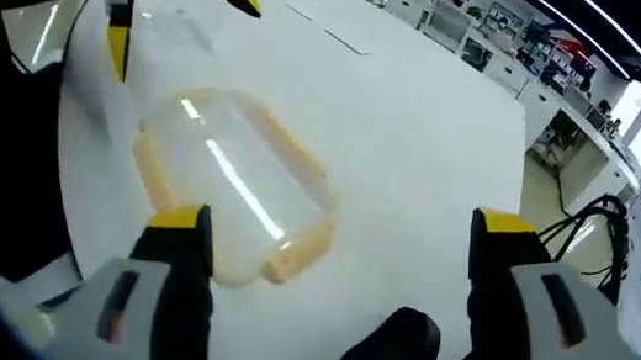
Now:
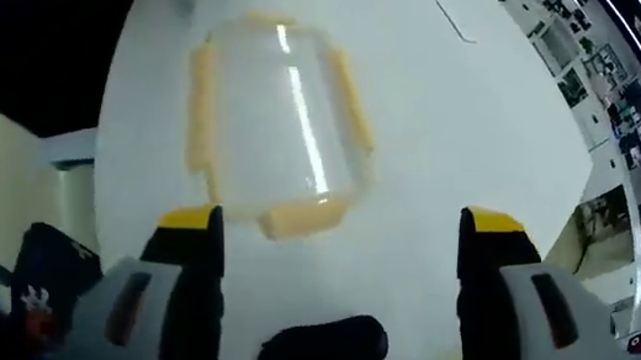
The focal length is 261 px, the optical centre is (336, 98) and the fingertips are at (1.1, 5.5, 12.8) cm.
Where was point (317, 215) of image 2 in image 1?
[309, 246]
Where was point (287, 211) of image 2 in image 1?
[282, 251]
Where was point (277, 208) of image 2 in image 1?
[272, 252]
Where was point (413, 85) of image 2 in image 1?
[336, 110]
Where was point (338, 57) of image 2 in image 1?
[264, 111]
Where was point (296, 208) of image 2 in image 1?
[288, 246]
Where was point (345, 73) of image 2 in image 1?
[276, 122]
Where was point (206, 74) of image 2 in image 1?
[153, 159]
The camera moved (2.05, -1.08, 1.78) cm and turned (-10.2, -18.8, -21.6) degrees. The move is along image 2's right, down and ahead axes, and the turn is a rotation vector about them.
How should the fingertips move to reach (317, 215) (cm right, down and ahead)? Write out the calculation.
In image 1: (309, 246)
Lens distortion: too large to triangulate
Depth by eye ~ 18.9 cm
Right of the camera ~ -1.5 cm
Down from the camera ~ 9.2 cm
From the fingertips = (right, down, depth) - fingertips = (-1.5, 9.2, 18.9) - (1.1, 5.5, 12.8) = (-2.6, 3.7, 6.1) cm
Between the fingers? no
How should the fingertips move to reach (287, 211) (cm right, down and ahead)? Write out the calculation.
In image 1: (282, 251)
Lens distortion: too large to triangulate
Depth by eye ~ 17.9 cm
Right of the camera ~ -3.7 cm
Down from the camera ~ 8.5 cm
From the fingertips = (right, down, depth) - fingertips = (-3.7, 8.5, 17.9) - (1.1, 5.5, 12.8) = (-4.8, 3.0, 5.1) cm
Between the fingers? no
